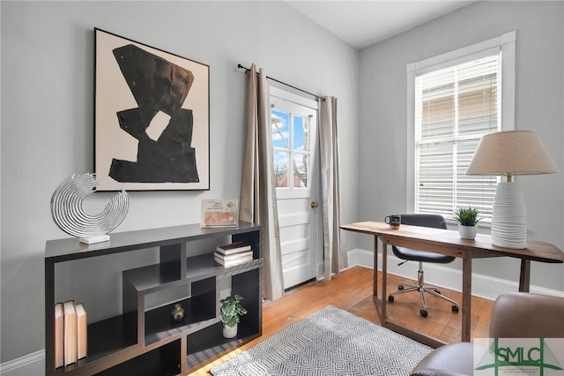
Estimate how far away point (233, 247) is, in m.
1.91
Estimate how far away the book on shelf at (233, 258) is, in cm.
187.7
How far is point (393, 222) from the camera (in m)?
2.33
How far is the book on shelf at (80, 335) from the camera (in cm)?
131.7
